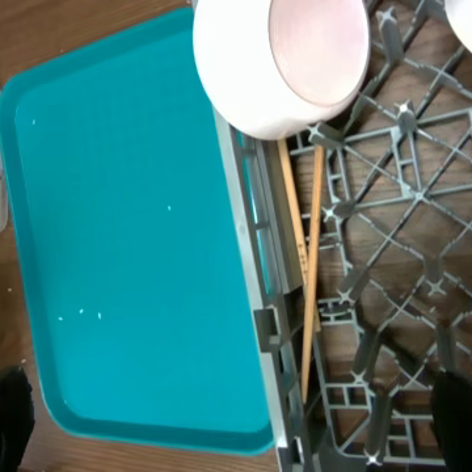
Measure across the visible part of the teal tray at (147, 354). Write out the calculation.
Actual size ≈ 41.5 cm
Edge pixels: (92, 45), (163, 445)
Apparent size = √((163 - 92)² + (445 - 45)²) = 406 px
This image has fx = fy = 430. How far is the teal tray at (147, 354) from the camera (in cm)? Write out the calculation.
Distance = focal length × actual size / apparent size = 430 × 41.5 / 406 = 44.0 cm
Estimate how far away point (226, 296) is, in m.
0.397
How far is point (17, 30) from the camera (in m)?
0.482
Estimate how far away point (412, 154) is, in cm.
31.4
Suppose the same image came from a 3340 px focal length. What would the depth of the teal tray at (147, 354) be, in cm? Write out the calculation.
Distance = focal length × actual size / apparent size = 3340 × 41.5 / 406 = 341.4 cm
